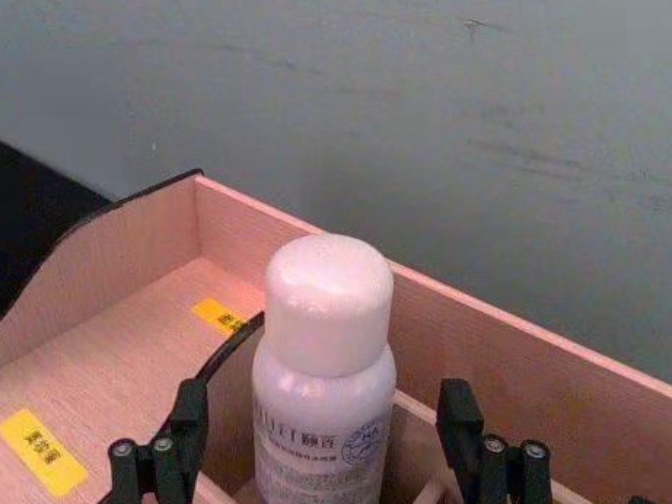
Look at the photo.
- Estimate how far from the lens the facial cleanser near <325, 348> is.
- 15.3 cm
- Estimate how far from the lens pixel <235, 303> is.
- 31.1 cm
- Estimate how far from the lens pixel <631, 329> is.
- 30.5 cm
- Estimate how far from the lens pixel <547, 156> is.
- 28.9 cm
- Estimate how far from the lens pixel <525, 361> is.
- 22.9 cm
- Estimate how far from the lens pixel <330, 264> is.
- 15.4 cm
